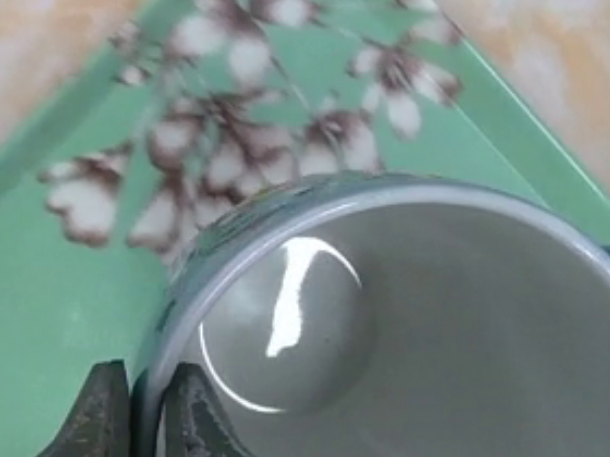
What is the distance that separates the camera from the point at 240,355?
0.667 feet

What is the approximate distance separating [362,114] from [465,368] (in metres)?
0.157

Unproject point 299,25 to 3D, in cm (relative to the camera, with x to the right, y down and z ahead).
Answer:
(-0.3, -6.8, 31.8)

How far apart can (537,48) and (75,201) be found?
17.4 centimetres

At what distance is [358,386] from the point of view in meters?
0.208

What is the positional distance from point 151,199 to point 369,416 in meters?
0.128

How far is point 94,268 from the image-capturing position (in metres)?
0.295

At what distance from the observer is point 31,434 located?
0.945 feet

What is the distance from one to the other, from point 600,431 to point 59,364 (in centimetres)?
18.4

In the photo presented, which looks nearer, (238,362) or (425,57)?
(238,362)

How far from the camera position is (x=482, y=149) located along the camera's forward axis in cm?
34.0

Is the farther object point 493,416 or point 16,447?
point 16,447

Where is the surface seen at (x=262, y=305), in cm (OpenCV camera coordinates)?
(-1.0, 1.7, 20.2)

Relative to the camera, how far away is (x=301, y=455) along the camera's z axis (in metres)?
0.200

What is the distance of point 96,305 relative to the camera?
0.968 ft

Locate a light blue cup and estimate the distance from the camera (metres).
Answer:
(476, 360), 0.180 metres

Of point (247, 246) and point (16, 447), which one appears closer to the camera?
point (247, 246)

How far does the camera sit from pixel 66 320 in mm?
292
